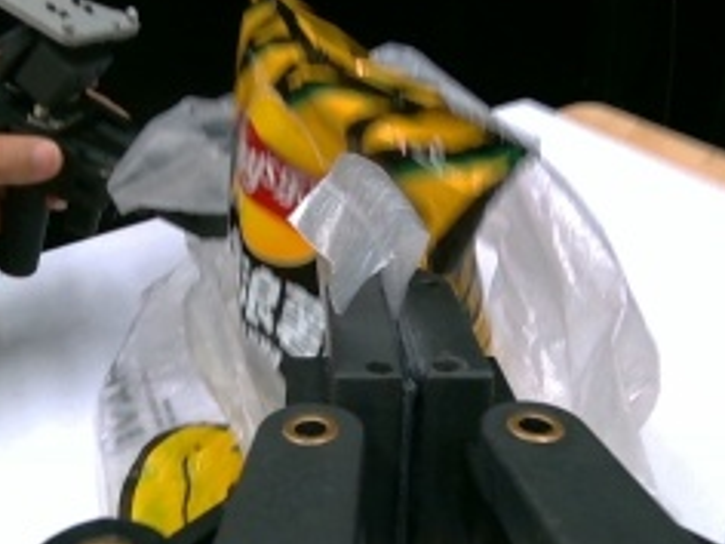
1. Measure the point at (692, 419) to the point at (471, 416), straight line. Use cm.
27.8 centimeters.
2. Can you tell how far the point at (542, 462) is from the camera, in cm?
6.5 centimeters.
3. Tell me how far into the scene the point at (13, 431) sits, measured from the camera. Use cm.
34.3 centimeters.
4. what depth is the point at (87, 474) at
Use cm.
31.7 centimeters.
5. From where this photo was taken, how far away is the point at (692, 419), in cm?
31.4 centimeters.
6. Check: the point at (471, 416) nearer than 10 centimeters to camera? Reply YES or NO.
YES.
